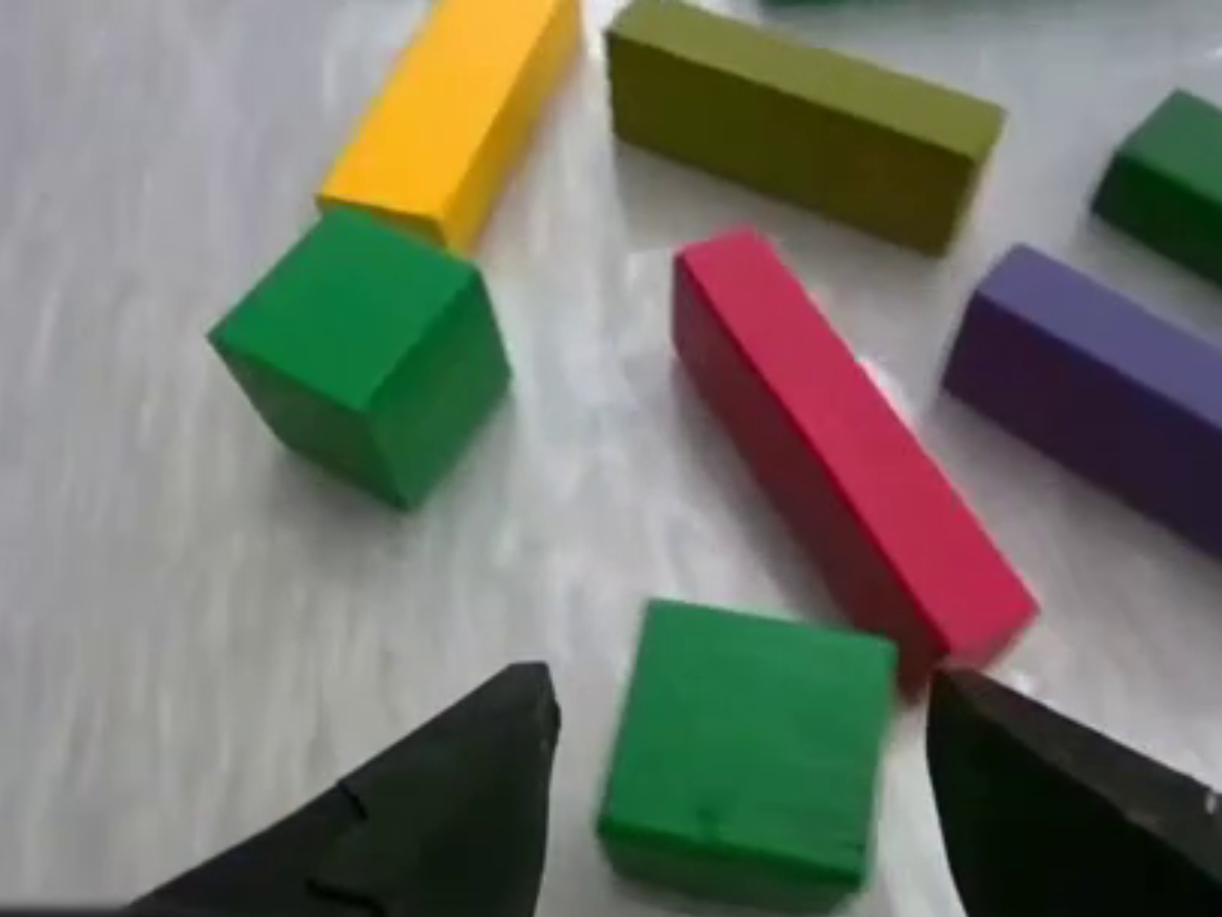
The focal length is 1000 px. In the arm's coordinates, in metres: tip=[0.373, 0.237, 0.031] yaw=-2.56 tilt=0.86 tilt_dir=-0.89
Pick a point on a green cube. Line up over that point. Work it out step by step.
Green cube: pixel (749, 758)
Where the gripper would land: (758, 741)
Error right in the image ≈ -0.002 m
Error up in the image ≈ -0.003 m
Image right, in the arm's axes = (cos(yaw), sin(yaw)) = (cos(-2.56), sin(-2.56)) = (-0.836, -0.549)
Image up, in the arm's axes = (-sin(yaw), cos(yaw)) = (0.549, -0.836)
Move = error right · image right + error up · image up = -0.002 · (-0.836, -0.549) + (-0.003) · (0.549, -0.836) = (0.000, 0.004) m
Goal = tip + move = (0.373, 0.237) + (0.000, 0.004) = (0.373, 0.241) m
Length of the move = √(0.000² + 0.004²) = 0.004 m
Lined up before the move (within 0.02 m)? 0.004 < 0.02, so yes
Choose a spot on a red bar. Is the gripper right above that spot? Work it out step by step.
Red bar: pixel (849, 453)
Where the gripper would land: (758, 741)
Error right in the image ≈ 0.014 m
Error up in the image ≈ 0.043 m
Image right, in the arm's axes = (cos(yaw), sin(yaw)) = (cos(-2.56), sin(-2.56)) = (-0.836, -0.549)
Image up, in the arm's axes = (-sin(yaw), cos(yaw)) = (0.549, -0.836)
Move = error right · image right + error up · image up = 0.014 · (-0.836, -0.549) + 0.043 · (0.549, -0.836) = (0.012, -0.044) m
Goal = tip + move = (0.373, 0.237) + (0.012, -0.044) = (0.385, 0.193) m
Length of the move = √(0.012² + (-0.044)²) = 0.046 m
Lined up (within 0.02 m)? 0.046 ≥ 0.02, so no
